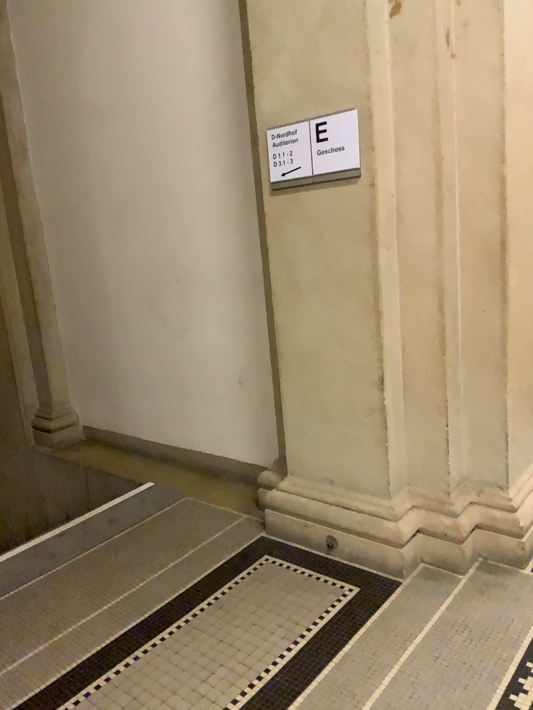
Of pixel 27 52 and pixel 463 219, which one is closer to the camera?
pixel 463 219

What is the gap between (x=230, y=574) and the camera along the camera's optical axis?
98.3 inches

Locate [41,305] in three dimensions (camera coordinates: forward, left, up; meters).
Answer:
(4.29, 1.63, 0.31)

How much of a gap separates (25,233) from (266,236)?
238 centimetres

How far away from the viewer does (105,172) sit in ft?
11.9

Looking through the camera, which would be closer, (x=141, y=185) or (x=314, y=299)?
(x=314, y=299)

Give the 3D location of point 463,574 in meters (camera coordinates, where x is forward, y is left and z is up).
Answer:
(2.27, -0.76, -0.87)

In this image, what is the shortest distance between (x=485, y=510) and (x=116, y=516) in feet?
5.97

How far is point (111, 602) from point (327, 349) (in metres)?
1.35

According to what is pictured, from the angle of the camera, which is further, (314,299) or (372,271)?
(314,299)

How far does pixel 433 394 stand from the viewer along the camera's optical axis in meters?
2.38

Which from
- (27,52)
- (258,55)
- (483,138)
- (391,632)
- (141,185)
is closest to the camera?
(391,632)

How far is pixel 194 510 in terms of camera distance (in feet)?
10.2

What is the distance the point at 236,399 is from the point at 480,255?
160 cm

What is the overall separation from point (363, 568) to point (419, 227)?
4.60 ft

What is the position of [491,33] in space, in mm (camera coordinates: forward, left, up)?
(2160, -829, 1152)

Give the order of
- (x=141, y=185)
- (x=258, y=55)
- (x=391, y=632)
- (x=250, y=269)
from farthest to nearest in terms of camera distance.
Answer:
(x=141, y=185), (x=250, y=269), (x=258, y=55), (x=391, y=632)

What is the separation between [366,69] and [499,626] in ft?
6.61

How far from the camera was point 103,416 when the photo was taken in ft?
13.9

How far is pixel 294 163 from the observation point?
238 centimetres

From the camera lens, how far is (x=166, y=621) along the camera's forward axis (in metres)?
2.21

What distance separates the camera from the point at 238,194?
3023mm

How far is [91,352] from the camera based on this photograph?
416 centimetres
